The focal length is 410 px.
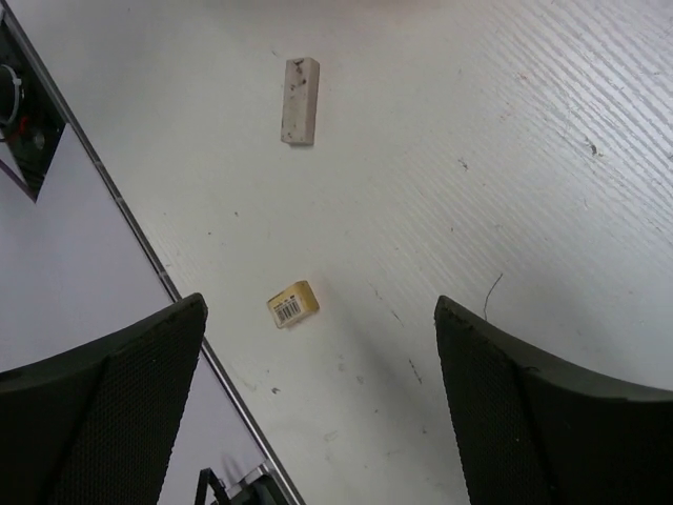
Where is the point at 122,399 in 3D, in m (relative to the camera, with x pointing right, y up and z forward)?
(-0.048, -0.032, 0.092)

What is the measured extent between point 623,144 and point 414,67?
116 millimetres

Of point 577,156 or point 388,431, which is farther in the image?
point 388,431

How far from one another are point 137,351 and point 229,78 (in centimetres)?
27.3

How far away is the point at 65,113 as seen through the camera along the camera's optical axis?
0.447 meters

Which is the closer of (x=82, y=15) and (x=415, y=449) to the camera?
(x=415, y=449)

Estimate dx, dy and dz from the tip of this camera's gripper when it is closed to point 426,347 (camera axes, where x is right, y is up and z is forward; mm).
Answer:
(60, -37, 99)

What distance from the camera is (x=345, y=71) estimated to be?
26.3cm

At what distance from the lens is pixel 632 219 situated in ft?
0.621

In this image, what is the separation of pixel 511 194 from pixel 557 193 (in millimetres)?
22

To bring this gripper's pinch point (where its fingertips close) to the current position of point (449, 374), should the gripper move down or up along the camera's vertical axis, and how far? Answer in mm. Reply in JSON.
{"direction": "down", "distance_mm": 20}

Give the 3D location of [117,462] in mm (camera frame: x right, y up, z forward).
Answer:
(-49, -45, 90)

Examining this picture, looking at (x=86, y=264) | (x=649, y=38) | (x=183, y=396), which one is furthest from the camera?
(x=86, y=264)

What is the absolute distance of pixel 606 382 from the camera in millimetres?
77

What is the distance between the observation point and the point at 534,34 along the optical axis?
205 millimetres

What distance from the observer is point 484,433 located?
0.100m

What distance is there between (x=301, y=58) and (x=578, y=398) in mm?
263

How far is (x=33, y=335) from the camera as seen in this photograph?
53.2 cm

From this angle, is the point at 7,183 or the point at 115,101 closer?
the point at 115,101

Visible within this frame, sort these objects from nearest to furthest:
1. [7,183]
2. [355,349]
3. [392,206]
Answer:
[392,206] → [355,349] → [7,183]

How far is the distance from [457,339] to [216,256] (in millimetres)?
257

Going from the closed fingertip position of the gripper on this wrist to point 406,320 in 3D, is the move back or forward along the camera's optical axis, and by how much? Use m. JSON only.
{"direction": "forward", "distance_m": 0.104}

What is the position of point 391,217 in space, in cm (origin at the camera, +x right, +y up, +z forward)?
(3.4, 2.6, 25.3)

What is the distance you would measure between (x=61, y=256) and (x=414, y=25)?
1.492ft

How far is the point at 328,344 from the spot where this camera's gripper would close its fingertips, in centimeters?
14.3

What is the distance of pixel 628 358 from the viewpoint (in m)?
0.194

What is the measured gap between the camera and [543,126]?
0.206 meters
